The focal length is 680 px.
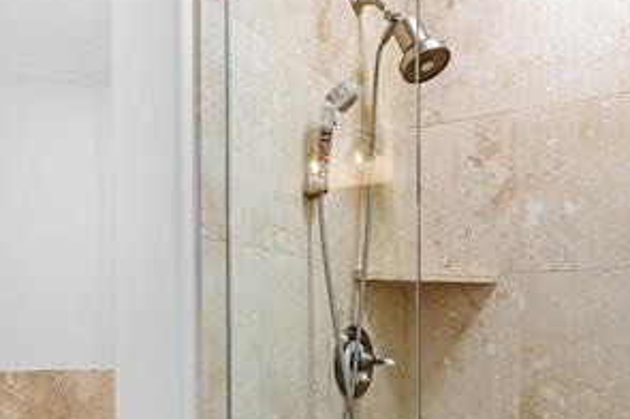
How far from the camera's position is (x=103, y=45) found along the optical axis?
10.1 feet

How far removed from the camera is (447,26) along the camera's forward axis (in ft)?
6.86

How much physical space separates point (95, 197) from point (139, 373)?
194 centimetres

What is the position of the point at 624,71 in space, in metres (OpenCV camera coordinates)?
(0.82, -0.36, 1.75)

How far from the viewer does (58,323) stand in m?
3.03

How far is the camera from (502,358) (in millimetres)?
1827

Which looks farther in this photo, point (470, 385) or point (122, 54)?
point (470, 385)

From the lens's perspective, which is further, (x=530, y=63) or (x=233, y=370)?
(x=530, y=63)

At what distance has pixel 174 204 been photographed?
49.8 inches

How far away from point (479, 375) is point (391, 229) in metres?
0.76

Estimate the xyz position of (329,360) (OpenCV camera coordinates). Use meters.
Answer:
(0.03, 0.29, 1.29)

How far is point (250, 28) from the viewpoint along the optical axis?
136 centimetres

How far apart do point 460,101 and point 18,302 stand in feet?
6.91

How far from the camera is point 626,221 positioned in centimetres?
169

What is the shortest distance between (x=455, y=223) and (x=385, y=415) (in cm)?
81

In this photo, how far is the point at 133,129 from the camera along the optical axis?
1337mm

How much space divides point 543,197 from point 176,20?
1.06 metres

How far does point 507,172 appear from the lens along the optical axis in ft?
6.24

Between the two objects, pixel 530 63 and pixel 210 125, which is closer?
pixel 210 125

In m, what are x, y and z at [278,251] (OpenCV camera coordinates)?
(-0.06, 0.08, 1.31)

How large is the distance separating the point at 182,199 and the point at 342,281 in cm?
33
